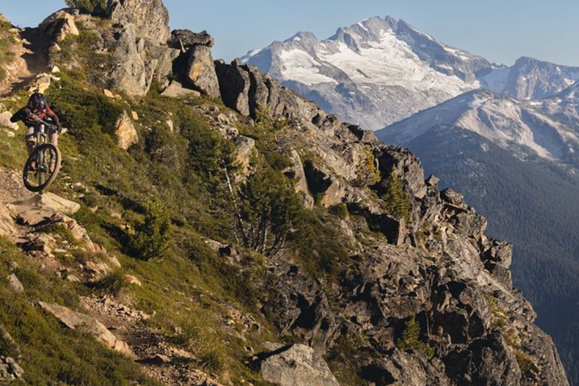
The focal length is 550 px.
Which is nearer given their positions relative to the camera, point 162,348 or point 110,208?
point 162,348

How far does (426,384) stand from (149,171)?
1413 inches

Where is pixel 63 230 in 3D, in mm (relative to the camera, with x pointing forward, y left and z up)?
(28922, 12250, -2016)

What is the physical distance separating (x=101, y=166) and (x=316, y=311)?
23.7 m

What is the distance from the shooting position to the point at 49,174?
2942cm

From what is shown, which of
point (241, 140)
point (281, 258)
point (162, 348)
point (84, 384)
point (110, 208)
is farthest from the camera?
point (241, 140)

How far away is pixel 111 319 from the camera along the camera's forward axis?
80.5 ft

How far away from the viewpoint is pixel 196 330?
26.7 m

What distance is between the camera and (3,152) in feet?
123

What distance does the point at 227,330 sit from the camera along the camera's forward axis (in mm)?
32470

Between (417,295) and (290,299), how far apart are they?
73.6 feet

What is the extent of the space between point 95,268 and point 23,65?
149 ft

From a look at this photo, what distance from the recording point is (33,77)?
197 ft

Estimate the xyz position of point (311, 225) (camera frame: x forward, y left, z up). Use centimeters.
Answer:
(6854, -269, -408)

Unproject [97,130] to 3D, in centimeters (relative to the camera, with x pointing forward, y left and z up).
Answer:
(5604, 2009, 654)

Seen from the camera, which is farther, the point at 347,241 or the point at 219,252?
the point at 347,241

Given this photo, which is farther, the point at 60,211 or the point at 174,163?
the point at 174,163

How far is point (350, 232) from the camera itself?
71640mm

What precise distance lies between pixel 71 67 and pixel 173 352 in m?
54.1

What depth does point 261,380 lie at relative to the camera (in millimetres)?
26286

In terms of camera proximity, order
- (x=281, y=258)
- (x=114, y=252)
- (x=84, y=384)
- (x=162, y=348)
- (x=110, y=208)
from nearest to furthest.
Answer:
(x=84, y=384) < (x=162, y=348) < (x=114, y=252) < (x=110, y=208) < (x=281, y=258)

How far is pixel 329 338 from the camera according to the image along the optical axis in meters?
48.3

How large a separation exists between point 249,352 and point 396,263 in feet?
130
